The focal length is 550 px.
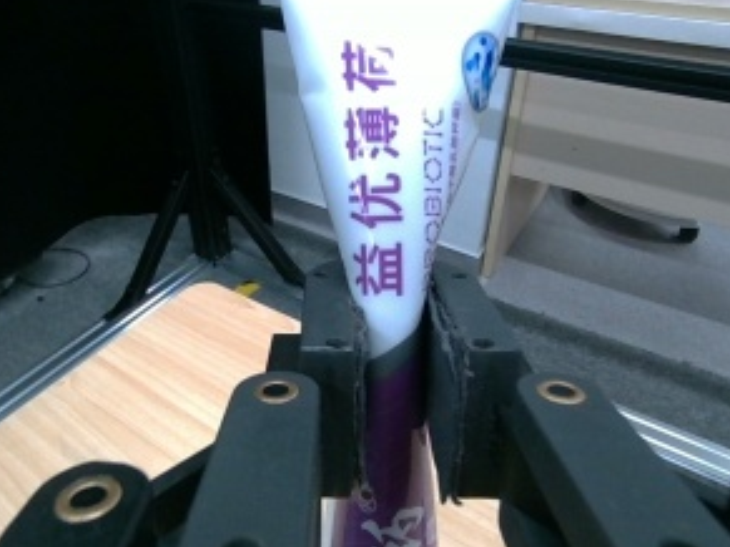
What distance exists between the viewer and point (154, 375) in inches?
17.94

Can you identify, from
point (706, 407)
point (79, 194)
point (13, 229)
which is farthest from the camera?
point (79, 194)

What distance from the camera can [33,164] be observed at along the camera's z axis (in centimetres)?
132.7

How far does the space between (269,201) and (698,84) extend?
1.131 meters

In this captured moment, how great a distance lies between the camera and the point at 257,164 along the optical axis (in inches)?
60.27

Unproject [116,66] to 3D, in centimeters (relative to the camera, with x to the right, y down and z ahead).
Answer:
(-65.5, -54.6, 139.6)

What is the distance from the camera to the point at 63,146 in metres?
1.369

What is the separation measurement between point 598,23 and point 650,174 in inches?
13.53

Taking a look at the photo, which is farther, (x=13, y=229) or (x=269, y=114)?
(x=269, y=114)

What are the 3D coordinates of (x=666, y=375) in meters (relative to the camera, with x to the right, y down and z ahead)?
(0.675, 0.229, 1.257)

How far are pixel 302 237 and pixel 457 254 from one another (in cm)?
48.5

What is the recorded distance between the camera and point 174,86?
4.149ft

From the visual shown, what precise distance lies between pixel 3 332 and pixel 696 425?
162.8 centimetres

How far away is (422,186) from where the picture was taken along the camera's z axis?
81mm

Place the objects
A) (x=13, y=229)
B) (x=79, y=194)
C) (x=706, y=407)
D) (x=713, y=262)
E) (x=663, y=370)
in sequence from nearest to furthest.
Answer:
(x=706, y=407) → (x=663, y=370) → (x=13, y=229) → (x=79, y=194) → (x=713, y=262)

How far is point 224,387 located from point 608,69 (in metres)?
0.731

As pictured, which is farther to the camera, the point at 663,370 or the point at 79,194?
the point at 79,194

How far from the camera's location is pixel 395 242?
8.4 centimetres

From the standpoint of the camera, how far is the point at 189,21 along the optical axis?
46.96 inches

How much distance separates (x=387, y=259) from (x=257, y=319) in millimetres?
445

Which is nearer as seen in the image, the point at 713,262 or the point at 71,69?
the point at 71,69

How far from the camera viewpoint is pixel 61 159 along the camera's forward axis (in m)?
1.381

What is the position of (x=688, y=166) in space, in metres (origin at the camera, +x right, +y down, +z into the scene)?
(0.659, -0.218, 1.140)
